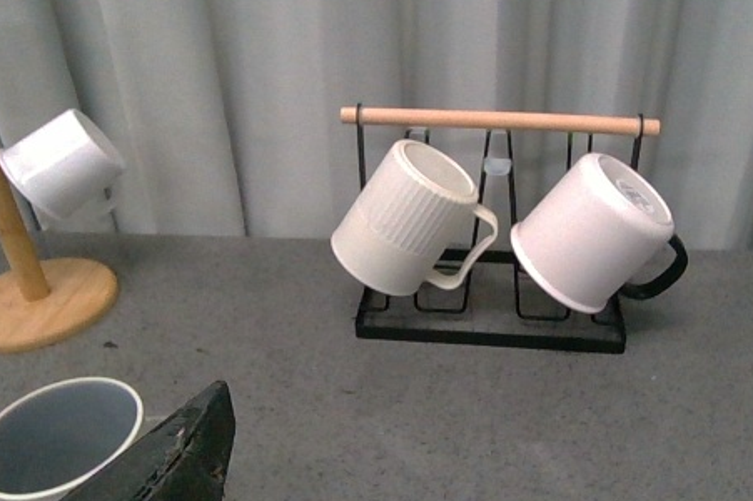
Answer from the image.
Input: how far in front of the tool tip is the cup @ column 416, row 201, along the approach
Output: approximately 350 millimetres
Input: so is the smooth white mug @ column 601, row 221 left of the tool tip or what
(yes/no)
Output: no
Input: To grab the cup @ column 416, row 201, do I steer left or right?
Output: left
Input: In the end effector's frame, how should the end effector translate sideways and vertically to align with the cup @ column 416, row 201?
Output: left: 25 millimetres, down: 137 millimetres
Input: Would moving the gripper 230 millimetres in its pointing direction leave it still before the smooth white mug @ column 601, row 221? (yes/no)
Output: yes
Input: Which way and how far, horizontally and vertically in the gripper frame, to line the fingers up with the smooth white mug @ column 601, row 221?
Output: right: 102 millimetres, down: 141 millimetres
